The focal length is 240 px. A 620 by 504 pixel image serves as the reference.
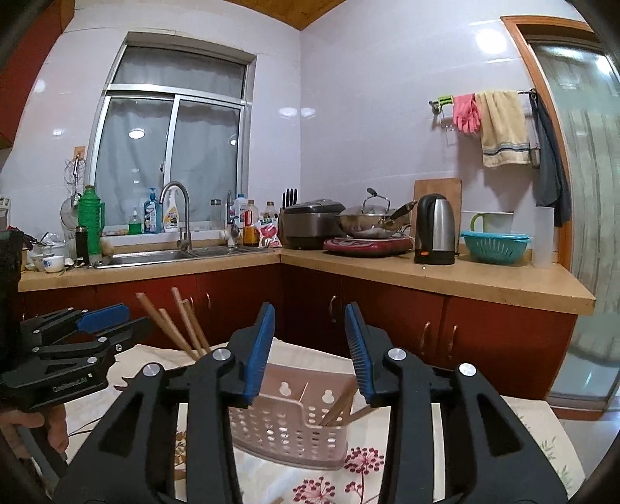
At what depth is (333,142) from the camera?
1532 mm

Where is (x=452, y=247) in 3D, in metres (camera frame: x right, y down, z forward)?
(0.479, -0.008, 0.704)

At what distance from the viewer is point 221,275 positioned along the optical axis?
893 millimetres

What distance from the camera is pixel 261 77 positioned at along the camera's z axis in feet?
4.936

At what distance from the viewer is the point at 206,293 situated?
2.793 feet

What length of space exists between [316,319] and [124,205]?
1.375m

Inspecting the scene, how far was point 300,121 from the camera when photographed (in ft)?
5.837

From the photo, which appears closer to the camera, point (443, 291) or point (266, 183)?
point (443, 291)

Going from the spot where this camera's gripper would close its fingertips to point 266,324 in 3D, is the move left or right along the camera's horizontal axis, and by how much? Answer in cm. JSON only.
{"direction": "left", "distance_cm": 2.1}

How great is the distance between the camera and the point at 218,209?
1.492m

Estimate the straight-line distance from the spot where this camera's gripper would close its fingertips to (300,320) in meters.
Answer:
0.915

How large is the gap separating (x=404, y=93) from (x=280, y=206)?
103.7 centimetres

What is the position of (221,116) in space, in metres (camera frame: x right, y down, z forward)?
(-0.685, -1.025, 1.545)

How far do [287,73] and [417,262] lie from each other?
188.3cm

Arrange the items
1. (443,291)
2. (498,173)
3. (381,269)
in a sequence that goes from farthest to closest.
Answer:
(498,173) → (381,269) → (443,291)

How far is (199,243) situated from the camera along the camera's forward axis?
133.9 cm

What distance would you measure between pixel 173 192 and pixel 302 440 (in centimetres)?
145.7

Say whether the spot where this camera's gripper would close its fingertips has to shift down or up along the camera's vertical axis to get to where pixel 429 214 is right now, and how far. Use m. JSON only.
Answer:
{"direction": "up", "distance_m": 0.148}

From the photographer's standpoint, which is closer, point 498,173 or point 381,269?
point 381,269

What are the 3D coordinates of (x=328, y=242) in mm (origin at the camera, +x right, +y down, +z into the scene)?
(78, -30, 1024)

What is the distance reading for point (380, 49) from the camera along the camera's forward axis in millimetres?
1111

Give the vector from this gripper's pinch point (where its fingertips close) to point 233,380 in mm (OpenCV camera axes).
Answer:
(-27, 8, -60)

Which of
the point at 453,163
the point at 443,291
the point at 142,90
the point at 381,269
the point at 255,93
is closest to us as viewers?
the point at 443,291

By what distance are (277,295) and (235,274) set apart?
0.238 metres

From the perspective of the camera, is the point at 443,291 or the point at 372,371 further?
the point at 443,291

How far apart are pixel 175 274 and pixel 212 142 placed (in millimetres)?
1191

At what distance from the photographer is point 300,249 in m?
1.187
